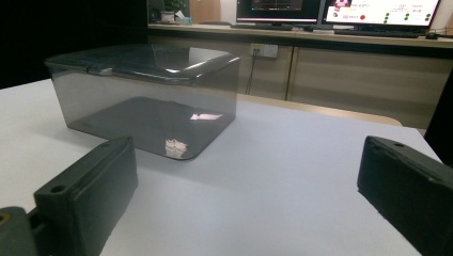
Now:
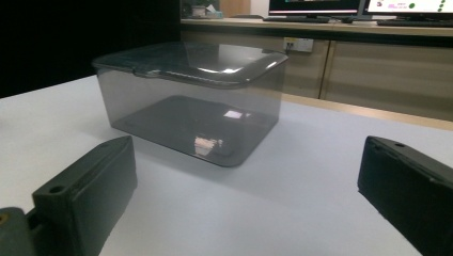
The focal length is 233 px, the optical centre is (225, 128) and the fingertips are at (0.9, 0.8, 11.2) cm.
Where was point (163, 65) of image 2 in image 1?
[117, 64]
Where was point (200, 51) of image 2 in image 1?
[158, 52]
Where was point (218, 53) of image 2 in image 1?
[175, 54]
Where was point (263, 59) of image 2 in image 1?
[217, 58]
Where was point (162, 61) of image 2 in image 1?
[117, 60]
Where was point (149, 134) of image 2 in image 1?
[106, 133]
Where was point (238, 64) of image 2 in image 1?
[191, 63]
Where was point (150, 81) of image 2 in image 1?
[105, 80]
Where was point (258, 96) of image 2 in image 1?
[210, 93]
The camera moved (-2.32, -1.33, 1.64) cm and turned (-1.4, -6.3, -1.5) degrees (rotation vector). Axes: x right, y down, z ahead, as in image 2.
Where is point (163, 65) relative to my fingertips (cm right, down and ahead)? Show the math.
Same point in image 1: (117, 64)
Lens distortion: small, but the shift is too small to rely on once the turn is undone
Estimated depth ≈ 26.6 cm
Right of the camera = (x − centre x) × depth ÷ focal length = (163 − 225) × 26.6 ÷ 233 = -7.1 cm
Down from the camera = (y − centre y) × depth ÷ focal length = (65 − 128) × 26.6 ÷ 233 = -7.2 cm
From the fingertips = (right, down, depth) − fingertips = (-7.1, -7.2, 26.6) − (0.9, 0.8, 11.2) = (-8.0, -8.0, 15.4) cm
Between the fingers? no
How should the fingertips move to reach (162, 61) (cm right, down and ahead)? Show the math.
Same point in image 1: (117, 60)
Lens distortion: small, but the shift is too small to rely on once the turn is undone
Estimated depth ≈ 28.4 cm
Right of the camera = (x − centre x) × depth ÷ focal length = (162 − 225) × 28.4 ÷ 233 = -7.7 cm
Down from the camera = (y − centre y) × depth ÷ focal length = (61 − 128) × 28.4 ÷ 233 = -8.2 cm
From the fingertips = (right, down, depth) − fingertips = (-7.7, -8.2, 28.4) − (0.9, 0.8, 11.2) = (-8.6, -9.0, 17.2) cm
Between the fingers? no
